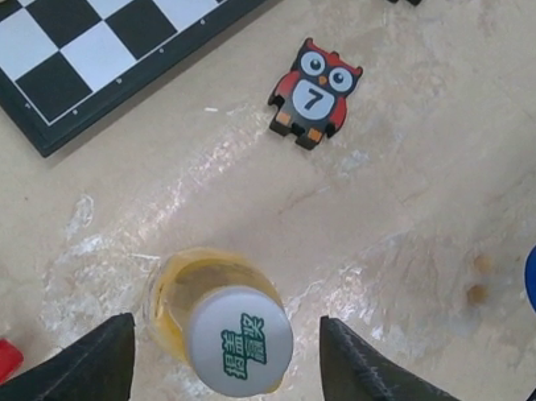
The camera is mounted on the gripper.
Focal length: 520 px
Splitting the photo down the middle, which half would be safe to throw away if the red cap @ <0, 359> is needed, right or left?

right

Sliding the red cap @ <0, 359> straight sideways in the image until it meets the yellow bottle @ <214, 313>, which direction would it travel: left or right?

right

